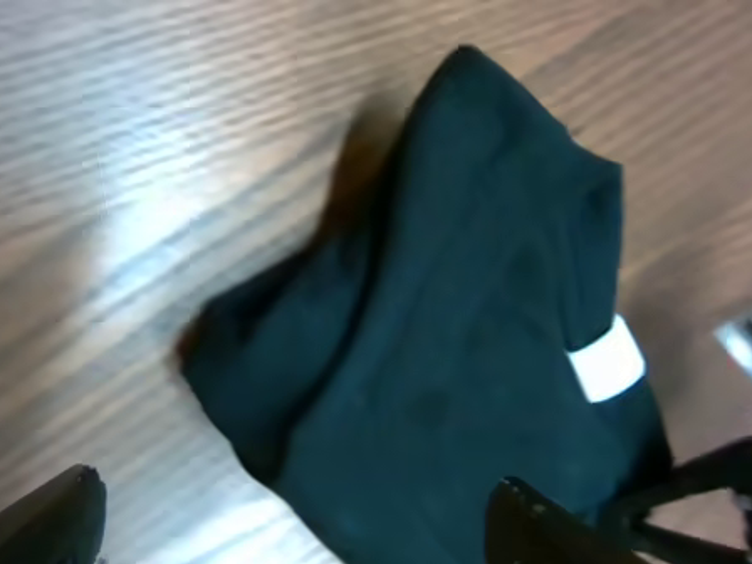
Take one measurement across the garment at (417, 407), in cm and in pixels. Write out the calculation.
Actual span ≈ 19.8 cm
Edge pixels: (306, 523), (620, 198)
Span in pixels = √((620 - 306)² + (523 - 198)²) = 452 px
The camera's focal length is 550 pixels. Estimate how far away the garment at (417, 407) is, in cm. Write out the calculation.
Depth = focal length · actual span / span in pixels = 550 · 19.8 / 452 = 24.1 cm
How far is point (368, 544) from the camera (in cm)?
22.9
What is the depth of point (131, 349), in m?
0.19
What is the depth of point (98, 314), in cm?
18.4
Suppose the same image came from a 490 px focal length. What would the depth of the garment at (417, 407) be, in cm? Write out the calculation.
Depth = focal length · actual span / span in pixels = 490 · 19.8 / 452 = 21.5 cm
